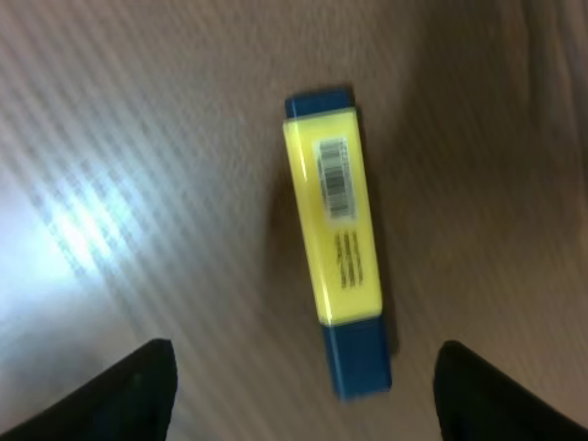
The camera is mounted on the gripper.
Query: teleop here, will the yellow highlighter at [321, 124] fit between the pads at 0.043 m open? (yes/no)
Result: yes
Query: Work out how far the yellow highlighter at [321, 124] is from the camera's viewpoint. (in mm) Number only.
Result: 132
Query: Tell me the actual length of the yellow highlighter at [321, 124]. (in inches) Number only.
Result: 4.5
